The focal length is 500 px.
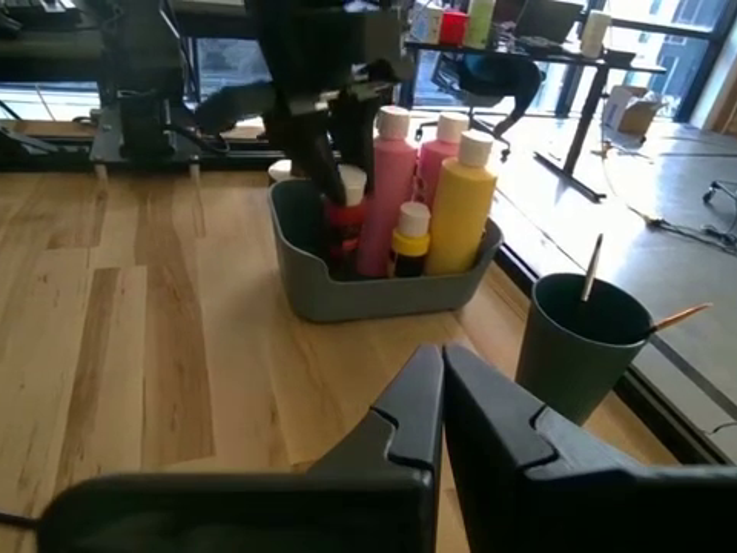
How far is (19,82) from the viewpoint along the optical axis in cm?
85.3

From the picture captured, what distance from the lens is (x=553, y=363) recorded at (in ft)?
1.052

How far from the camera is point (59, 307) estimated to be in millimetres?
425

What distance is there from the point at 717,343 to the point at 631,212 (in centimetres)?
121.9

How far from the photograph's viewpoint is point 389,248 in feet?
1.500

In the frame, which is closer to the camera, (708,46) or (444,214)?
(444,214)

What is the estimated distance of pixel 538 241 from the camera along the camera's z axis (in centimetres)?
243.9

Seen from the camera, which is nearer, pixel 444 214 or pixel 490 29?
pixel 444 214

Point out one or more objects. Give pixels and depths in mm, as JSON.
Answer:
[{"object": "grey bin", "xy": [360, 284], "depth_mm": 417}, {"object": "tall pink bottle", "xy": [392, 175], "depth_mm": 437}, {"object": "yellow bottle", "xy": [467, 200], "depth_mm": 418}]

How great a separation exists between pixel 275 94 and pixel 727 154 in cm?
510.5

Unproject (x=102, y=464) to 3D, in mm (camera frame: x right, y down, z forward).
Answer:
(-162, 115, 313)

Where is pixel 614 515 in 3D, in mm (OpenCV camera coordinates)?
(19, 19, 37)

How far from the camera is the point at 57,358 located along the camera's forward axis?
1.244 ft

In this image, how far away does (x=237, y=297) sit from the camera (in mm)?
465

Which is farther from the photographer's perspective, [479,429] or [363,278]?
[363,278]

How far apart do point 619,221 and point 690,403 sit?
1.422 m

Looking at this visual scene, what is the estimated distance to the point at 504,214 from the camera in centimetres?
266.8

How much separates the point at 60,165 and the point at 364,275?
0.423 meters
